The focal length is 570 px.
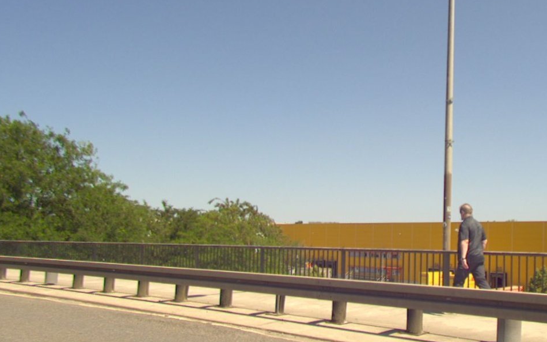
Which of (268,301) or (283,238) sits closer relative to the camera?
(268,301)

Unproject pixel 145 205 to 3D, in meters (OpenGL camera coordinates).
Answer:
(-12.03, -3.29, -57.66)

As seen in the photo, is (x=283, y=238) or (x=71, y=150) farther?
(x=283, y=238)

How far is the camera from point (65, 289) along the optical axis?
45.5 feet

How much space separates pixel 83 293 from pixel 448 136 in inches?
332

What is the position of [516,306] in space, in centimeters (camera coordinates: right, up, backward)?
(264, -142, -588)

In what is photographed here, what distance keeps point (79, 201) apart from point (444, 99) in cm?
2765

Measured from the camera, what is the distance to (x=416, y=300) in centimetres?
686

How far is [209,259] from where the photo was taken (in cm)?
4058

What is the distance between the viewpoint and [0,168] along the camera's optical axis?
3292 cm

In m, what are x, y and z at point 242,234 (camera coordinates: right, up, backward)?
(-2.74, -5.78, -54.68)

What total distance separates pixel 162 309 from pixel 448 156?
5805 mm

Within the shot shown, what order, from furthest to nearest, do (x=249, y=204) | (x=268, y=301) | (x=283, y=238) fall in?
(x=249, y=204) → (x=283, y=238) → (x=268, y=301)

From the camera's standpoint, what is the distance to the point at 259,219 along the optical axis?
163ft

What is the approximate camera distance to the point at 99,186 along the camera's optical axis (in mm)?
37257

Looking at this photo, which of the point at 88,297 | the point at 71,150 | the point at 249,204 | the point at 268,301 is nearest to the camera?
the point at 268,301

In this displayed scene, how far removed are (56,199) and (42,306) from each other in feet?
77.9

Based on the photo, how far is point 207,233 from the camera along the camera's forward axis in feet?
148

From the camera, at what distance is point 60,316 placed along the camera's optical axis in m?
10.2

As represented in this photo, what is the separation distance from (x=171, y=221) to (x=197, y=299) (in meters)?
37.7

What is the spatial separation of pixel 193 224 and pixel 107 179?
12.1 m

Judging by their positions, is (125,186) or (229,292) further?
(125,186)

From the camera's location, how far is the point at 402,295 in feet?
23.3
